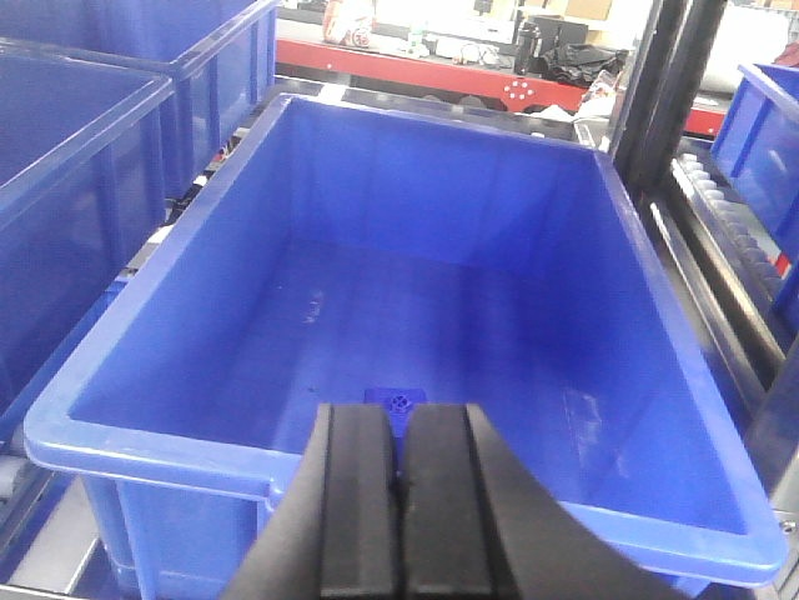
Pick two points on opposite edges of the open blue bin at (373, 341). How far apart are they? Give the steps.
Actual span ≈ 36.6 cm
Edge pixels: (80, 344), (697, 338)
Apparent span = sqrt((697 - 80)^2 + (344 - 338)^2) = 617 px
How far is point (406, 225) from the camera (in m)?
0.717
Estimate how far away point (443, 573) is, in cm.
7.5
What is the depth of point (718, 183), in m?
1.058
